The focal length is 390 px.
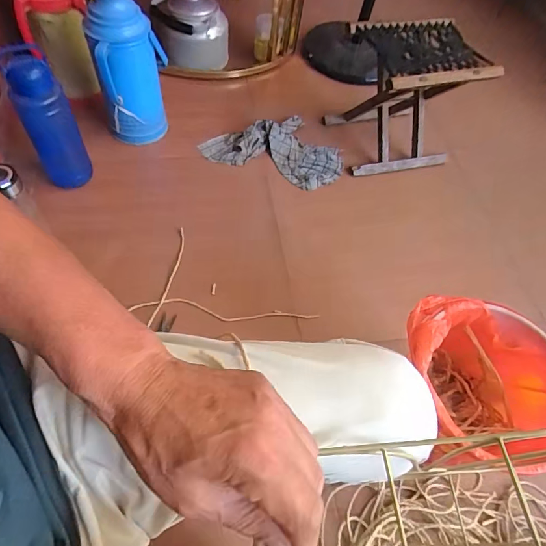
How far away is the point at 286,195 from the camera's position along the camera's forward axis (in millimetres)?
1038

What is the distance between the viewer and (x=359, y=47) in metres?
1.365

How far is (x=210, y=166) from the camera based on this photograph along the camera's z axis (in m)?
1.091

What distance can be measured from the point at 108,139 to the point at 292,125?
0.524 meters

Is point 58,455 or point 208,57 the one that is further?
point 208,57

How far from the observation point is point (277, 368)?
31.7 centimetres

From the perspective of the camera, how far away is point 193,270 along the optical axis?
0.898m

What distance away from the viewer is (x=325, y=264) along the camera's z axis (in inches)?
37.81

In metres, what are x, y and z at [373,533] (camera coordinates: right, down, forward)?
(0.168, 0.436, 0.654)

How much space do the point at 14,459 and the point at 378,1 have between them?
1.593 m

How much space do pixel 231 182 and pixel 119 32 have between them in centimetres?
41.1

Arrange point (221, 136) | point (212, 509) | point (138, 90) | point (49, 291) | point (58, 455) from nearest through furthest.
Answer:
point (212, 509) < point (49, 291) < point (58, 455) < point (138, 90) < point (221, 136)

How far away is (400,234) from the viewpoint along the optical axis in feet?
3.422

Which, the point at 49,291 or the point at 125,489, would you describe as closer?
the point at 49,291

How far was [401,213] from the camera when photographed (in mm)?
1093

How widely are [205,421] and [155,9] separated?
1.318 metres

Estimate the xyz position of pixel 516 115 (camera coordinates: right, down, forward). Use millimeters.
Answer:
(904, -585, 1455)

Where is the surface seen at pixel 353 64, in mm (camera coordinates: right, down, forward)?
(287, -748, 1404)

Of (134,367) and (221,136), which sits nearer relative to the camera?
(134,367)

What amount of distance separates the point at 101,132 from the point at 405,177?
868mm

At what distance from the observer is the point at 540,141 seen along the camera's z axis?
4.798 ft

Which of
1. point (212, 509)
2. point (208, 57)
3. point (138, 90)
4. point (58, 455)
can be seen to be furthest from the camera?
point (208, 57)

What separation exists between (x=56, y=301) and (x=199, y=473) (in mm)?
136
